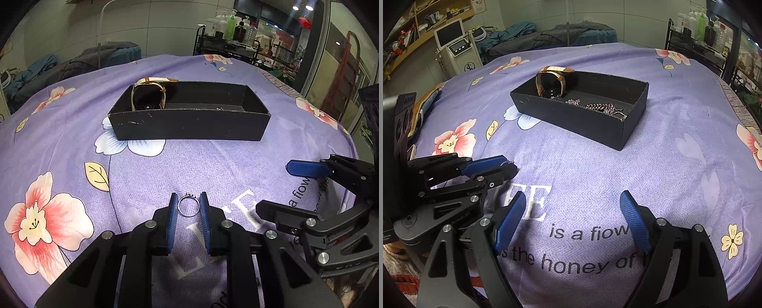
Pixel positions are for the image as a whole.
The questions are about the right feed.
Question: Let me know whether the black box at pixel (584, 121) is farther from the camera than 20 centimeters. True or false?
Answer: false

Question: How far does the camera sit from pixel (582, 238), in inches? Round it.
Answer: approx. 4 inches

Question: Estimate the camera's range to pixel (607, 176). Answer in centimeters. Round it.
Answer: approx. 13 centimeters

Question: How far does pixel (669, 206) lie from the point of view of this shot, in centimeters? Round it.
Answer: approx. 9 centimeters

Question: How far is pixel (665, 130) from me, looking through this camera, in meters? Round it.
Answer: approx. 0.15 meters

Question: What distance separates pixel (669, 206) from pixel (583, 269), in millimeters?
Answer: approx. 83 millimeters

